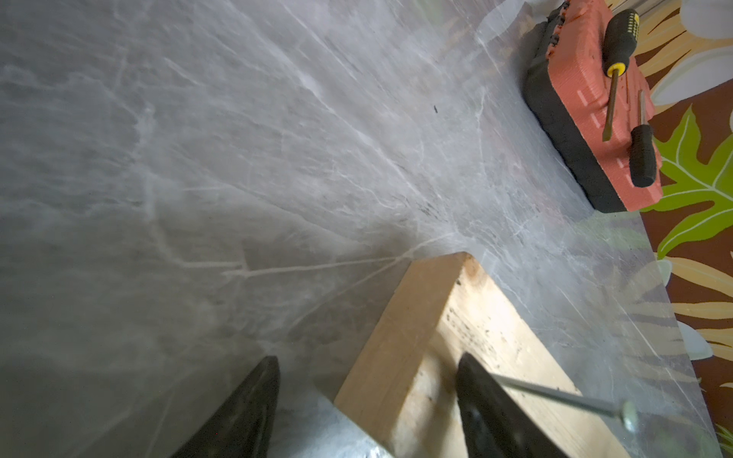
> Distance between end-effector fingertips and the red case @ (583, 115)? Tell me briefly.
Around 0.315 m to the red case @ (583, 115).
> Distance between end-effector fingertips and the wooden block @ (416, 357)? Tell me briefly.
Around 0.020 m to the wooden block @ (416, 357).
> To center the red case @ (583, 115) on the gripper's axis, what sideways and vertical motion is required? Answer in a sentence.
Move the gripper 0.220 m to the right and 0.064 m up.
